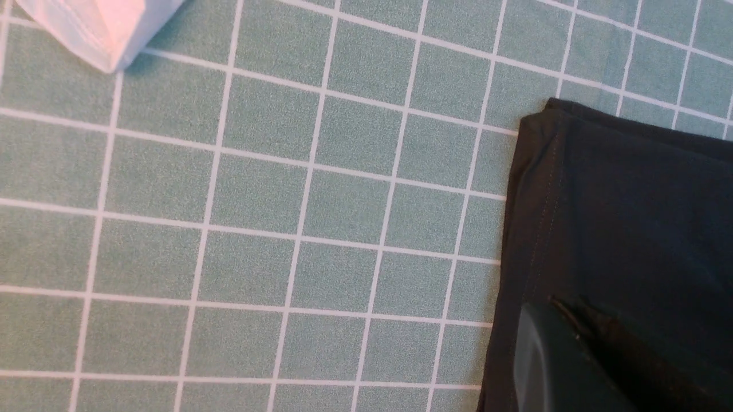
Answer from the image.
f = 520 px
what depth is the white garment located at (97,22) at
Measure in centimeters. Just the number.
23.9
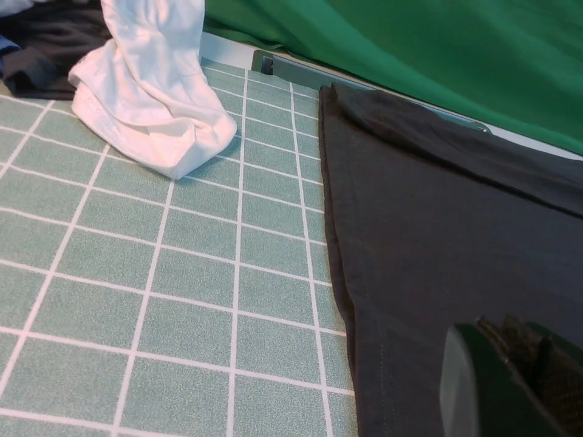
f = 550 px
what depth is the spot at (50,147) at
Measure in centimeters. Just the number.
34.4
